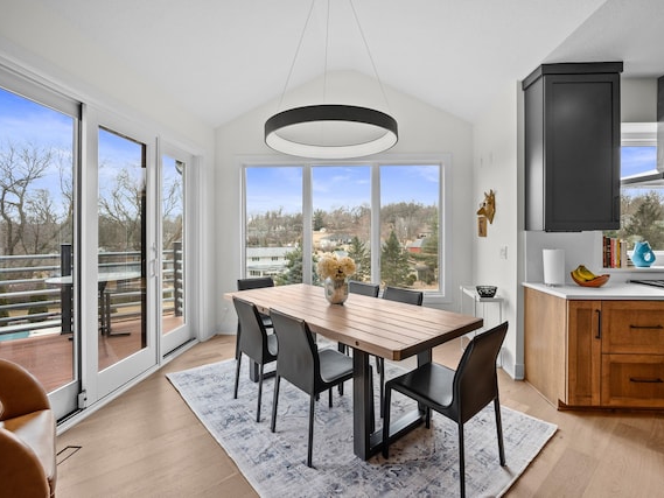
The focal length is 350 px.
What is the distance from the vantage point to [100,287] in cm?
268

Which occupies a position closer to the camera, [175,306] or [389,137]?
[389,137]

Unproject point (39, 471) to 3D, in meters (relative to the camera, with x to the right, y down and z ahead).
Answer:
(-0.80, 0.61, 0.98)

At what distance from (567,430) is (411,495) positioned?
1220mm

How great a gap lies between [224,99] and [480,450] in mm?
3815

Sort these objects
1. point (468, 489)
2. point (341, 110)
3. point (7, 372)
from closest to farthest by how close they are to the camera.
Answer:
point (7, 372) → point (468, 489) → point (341, 110)

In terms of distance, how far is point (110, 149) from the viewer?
2.76m

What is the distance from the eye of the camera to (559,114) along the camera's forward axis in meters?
2.57

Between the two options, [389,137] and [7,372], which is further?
[389,137]

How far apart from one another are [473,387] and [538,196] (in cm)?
175

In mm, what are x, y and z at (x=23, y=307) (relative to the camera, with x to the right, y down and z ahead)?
(-1804, 342, 2109)

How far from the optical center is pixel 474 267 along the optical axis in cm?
399

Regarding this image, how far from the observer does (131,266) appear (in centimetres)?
300

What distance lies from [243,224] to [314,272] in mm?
1049

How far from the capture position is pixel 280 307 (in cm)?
251

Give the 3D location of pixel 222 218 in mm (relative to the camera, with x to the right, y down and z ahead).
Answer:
(-1314, -365, 4256)

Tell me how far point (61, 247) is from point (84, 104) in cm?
99

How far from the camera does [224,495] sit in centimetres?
169

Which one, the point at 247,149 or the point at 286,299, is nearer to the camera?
the point at 286,299

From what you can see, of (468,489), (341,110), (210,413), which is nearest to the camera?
(468,489)

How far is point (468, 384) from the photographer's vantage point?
1.62 m

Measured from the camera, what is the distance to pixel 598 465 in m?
1.83

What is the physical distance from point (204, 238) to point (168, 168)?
0.85m
